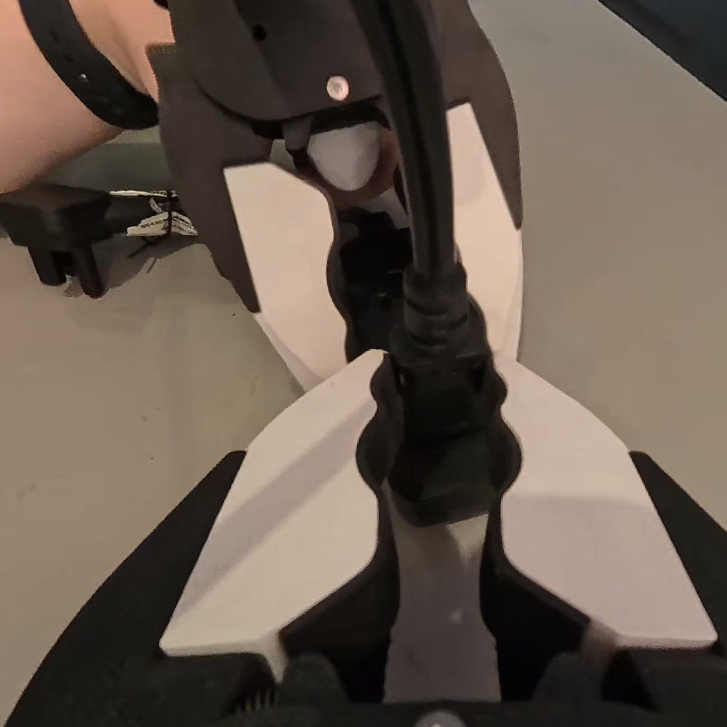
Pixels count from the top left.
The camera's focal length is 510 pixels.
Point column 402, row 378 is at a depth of 126 millimetres.
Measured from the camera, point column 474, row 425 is 138 millimetres away.
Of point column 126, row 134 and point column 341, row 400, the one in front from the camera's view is point column 341, row 400.
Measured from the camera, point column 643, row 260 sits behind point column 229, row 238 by 57 millimetres.
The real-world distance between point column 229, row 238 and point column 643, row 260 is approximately 173 millimetres.
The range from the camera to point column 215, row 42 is 145 millimetres.
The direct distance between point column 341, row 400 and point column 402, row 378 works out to 21 millimetres.
